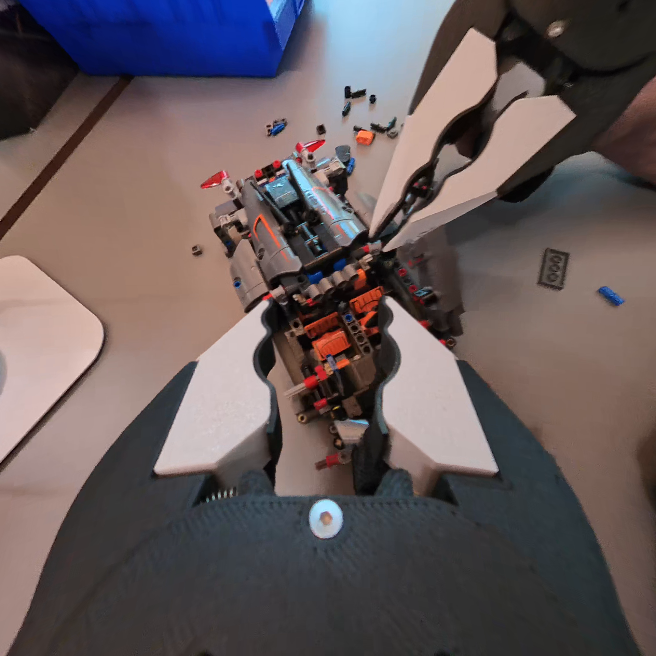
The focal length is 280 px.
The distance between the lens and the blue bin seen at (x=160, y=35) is 30.0 cm.
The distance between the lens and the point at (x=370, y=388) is 15.9 cm.
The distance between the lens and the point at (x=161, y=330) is 22.8 cm.
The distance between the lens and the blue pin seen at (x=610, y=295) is 19.4 cm.
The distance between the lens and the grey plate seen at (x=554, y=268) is 20.9 cm.
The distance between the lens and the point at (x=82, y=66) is 35.0 cm.
